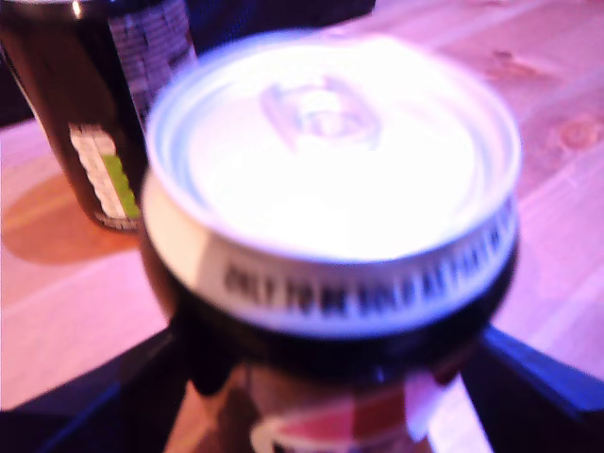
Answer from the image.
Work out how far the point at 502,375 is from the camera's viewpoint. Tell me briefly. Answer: Around 0.101 metres.
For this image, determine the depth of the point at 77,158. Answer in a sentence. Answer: It's roughly 0.163 metres from the lens.
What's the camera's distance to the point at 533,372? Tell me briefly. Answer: Maybe 0.090 metres.
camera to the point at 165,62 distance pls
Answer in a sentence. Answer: Its depth is about 0.148 metres.
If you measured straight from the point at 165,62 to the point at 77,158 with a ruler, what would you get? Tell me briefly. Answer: About 0.051 metres, straight-line.
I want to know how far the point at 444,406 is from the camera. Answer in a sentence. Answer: I'd estimate 0.148 metres.
